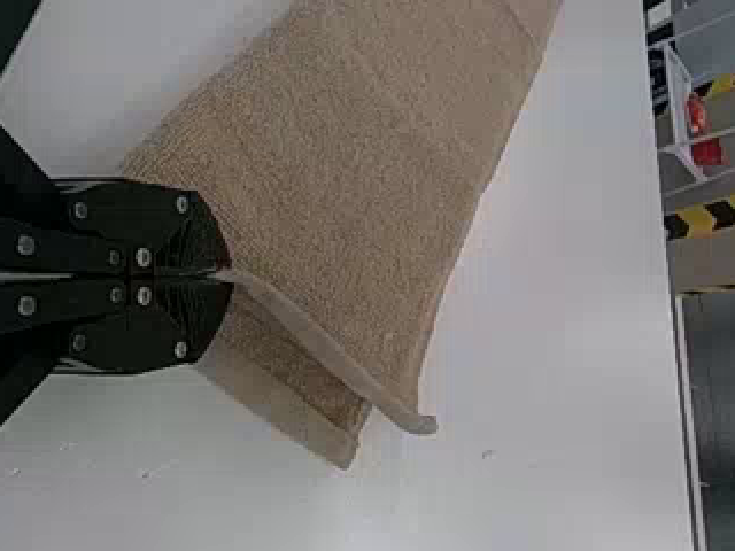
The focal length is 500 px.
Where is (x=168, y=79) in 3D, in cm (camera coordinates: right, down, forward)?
(-8.8, -8.8, 22.7)

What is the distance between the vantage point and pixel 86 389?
18.3 cm

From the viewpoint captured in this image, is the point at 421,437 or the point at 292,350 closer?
the point at 292,350

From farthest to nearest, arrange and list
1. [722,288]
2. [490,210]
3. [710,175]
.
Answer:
[722,288]
[710,175]
[490,210]

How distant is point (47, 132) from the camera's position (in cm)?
19.1

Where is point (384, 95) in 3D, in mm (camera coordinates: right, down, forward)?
(11, -114, 313)

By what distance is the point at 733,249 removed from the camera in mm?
2192

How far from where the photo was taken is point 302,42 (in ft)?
0.896

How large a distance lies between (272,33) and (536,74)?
291 mm

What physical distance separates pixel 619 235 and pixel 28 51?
49.5cm

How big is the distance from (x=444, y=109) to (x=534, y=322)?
171 millimetres

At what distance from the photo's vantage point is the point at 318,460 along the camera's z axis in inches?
9.23

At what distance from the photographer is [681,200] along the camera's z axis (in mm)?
2124

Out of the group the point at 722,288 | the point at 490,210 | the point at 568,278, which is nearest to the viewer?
the point at 490,210

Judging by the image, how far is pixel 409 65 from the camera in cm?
33.1

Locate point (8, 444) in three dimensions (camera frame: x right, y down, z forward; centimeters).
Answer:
(-11.5, 5.4, 16.6)

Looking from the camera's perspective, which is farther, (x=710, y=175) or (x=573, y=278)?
(x=710, y=175)

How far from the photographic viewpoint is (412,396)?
27.2 cm

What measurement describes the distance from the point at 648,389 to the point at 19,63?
1.729ft

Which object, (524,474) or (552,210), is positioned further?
(552,210)

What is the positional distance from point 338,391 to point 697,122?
2.274 meters

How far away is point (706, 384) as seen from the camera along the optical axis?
288.7 cm

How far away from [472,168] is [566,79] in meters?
0.227
